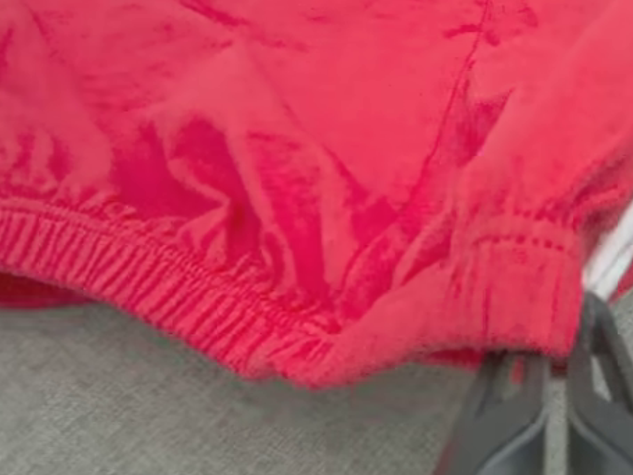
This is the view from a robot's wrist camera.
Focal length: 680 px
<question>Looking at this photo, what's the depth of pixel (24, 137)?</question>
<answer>0.220 meters.</answer>
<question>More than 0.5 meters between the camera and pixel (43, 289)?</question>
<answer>Nope.</answer>
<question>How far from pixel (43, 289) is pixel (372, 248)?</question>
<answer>0.090 meters.</answer>
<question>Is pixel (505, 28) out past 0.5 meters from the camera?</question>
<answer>Nope.</answer>
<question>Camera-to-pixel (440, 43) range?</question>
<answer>0.283 meters.</answer>
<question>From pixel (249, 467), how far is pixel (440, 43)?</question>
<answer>0.185 meters.</answer>
